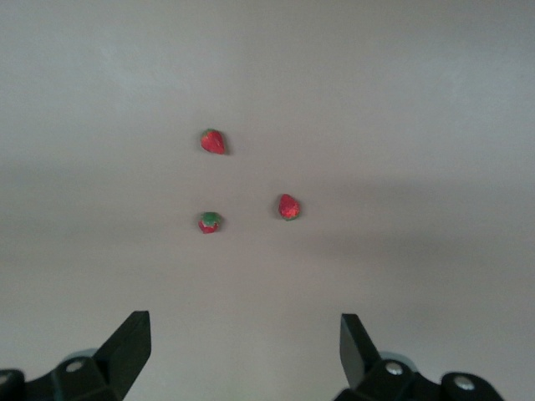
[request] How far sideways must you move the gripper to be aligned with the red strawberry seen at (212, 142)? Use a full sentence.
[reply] The left/right displacement of the red strawberry seen at (212, 142) relative to the tool tip is 65 mm left.
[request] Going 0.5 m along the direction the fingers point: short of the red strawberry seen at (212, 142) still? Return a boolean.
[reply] false
